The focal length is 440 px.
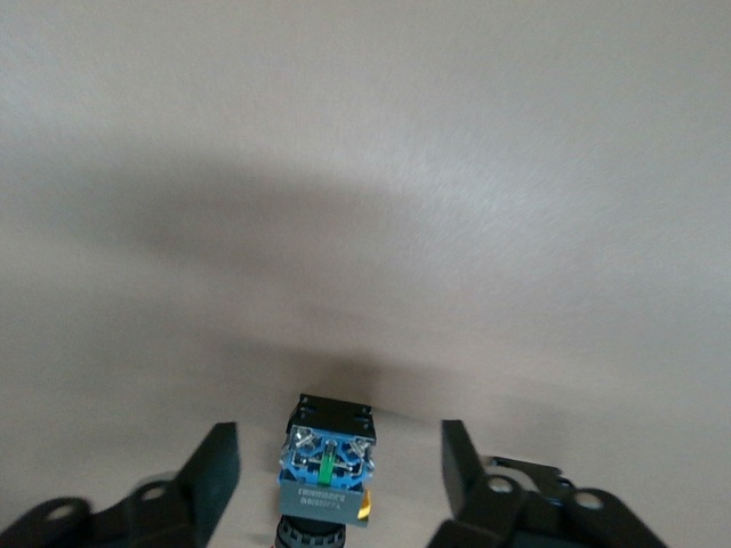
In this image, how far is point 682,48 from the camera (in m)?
0.171

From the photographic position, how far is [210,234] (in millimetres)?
177

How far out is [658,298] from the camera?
18.8 cm

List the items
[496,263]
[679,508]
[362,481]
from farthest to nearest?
1. [679,508]
2. [496,263]
3. [362,481]

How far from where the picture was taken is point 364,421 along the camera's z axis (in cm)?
17.7

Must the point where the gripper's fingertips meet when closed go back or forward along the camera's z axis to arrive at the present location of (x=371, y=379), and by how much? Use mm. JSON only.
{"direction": "forward", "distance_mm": 26}

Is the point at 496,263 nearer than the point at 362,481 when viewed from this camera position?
No

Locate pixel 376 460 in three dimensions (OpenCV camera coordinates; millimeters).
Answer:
(4, 83, 197)

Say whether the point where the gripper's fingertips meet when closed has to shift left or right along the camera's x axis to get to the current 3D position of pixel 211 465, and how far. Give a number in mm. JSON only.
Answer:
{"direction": "left", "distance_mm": 35}

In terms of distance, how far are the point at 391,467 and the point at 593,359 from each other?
10.1cm

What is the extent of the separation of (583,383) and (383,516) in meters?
0.109

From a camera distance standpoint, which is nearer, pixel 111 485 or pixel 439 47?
pixel 439 47

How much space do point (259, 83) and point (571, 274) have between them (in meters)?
0.147

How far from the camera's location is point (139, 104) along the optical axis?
0.549ft

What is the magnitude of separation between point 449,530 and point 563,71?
0.545ft

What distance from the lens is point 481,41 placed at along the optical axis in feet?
0.551

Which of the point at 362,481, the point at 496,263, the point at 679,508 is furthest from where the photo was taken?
the point at 679,508

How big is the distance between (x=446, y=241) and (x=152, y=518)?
0.134 metres

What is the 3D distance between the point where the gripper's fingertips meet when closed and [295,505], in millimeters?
31

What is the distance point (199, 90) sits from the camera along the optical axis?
167mm

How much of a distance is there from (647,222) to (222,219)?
174 mm

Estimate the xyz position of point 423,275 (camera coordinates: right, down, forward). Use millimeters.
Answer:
(23, 0, 183)

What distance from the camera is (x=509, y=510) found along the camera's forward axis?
0.100m

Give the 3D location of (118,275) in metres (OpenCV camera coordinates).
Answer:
(-0.102, 0.000, 0.178)

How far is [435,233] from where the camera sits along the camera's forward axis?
180 mm

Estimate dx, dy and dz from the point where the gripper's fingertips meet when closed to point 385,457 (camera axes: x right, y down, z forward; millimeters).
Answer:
(18, 21, 33)
